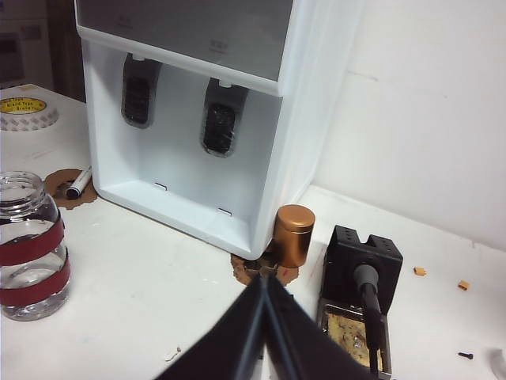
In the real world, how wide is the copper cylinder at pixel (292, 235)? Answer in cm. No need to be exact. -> Approx. 4 cm
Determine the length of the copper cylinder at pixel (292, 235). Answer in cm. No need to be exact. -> Approx. 8 cm
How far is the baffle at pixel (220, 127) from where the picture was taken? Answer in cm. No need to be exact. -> Approx. 37 cm
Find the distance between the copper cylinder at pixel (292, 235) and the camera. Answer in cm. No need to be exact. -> Approx. 42 cm
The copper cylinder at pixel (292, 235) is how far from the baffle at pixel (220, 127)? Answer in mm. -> Approx. 150 mm
